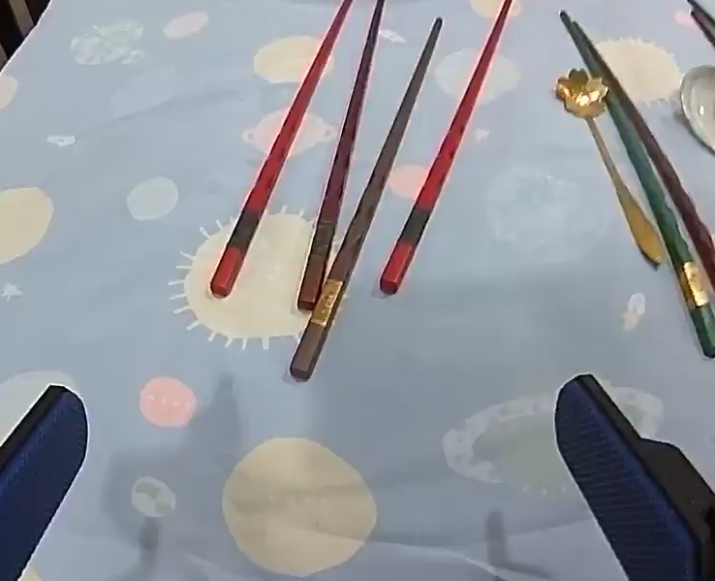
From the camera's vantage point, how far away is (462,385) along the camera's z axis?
0.204 meters

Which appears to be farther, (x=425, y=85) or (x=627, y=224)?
(x=425, y=85)

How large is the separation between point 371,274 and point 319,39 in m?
0.172

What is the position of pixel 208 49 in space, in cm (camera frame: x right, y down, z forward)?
(-8.8, -14.3, 32.8)

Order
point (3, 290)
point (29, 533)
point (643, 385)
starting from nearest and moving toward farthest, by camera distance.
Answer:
point (29, 533) → point (643, 385) → point (3, 290)

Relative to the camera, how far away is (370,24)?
0.334 metres

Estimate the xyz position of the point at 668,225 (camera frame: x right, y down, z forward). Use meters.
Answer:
(0.137, -0.025, 0.236)

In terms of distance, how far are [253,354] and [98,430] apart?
0.208 ft

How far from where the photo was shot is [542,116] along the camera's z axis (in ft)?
0.926

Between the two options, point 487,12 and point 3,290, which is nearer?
point 3,290

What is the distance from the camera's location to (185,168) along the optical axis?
271 millimetres

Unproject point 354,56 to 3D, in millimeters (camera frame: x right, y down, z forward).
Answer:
(-1, -130, 316)

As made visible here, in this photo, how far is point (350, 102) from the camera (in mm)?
291

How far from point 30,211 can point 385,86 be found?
0.193 m

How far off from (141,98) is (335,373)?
0.199m

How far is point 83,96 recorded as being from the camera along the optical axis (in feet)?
1.021

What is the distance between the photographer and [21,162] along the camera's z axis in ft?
0.919

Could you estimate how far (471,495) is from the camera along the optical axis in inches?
7.13

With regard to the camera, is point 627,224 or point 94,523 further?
point 627,224

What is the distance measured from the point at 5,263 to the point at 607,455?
254mm

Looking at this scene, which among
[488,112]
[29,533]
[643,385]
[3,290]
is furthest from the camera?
[488,112]

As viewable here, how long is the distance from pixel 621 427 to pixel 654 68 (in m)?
0.288

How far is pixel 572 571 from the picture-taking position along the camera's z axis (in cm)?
16.3
